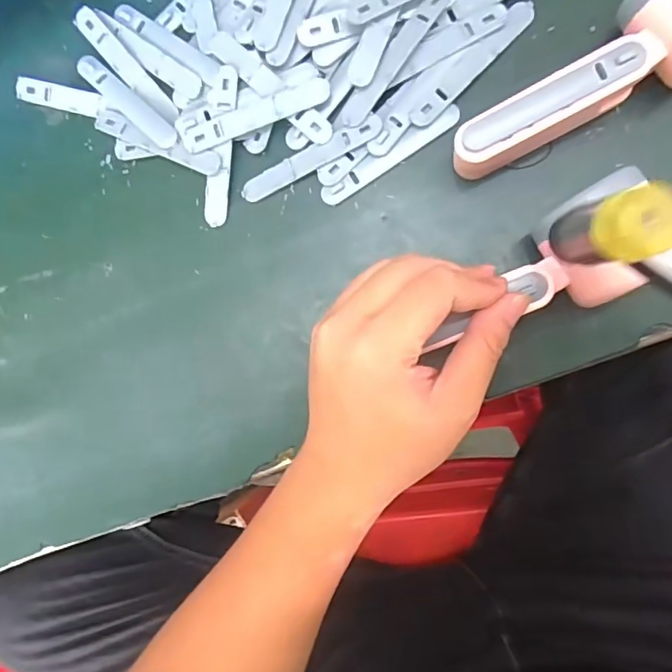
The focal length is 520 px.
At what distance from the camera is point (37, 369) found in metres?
0.360

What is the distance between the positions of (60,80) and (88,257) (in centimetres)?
12.0

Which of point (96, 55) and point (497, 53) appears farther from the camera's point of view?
point (96, 55)

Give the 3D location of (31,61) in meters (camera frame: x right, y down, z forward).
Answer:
(-0.209, -0.189, 0.359)

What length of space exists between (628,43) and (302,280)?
0.211m

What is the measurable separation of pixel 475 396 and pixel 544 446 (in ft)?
0.714

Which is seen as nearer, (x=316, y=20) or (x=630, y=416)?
(x=316, y=20)

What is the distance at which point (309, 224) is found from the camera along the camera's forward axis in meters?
0.329

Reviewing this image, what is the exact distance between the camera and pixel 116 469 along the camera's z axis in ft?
1.159

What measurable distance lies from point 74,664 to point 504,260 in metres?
0.438

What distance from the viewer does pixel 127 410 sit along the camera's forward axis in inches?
13.85

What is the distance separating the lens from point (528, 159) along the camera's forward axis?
308mm

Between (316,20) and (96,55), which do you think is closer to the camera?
(316,20)

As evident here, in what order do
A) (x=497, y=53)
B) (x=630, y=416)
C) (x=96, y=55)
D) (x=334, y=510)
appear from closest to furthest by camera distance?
1. (x=334, y=510)
2. (x=497, y=53)
3. (x=96, y=55)
4. (x=630, y=416)

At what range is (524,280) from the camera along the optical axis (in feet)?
0.870

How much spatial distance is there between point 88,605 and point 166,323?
0.825 feet

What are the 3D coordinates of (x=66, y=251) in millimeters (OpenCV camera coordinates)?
(-186, -58, 359)

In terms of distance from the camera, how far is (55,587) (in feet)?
1.382

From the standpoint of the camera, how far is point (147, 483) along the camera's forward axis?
347 mm

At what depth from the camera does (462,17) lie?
12.13 inches

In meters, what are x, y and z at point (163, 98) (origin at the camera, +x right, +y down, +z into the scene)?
(-0.112, -0.154, 0.339)

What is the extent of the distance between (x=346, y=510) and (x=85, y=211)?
0.265m

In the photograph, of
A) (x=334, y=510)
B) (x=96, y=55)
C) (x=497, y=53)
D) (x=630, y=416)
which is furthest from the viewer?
(x=630, y=416)
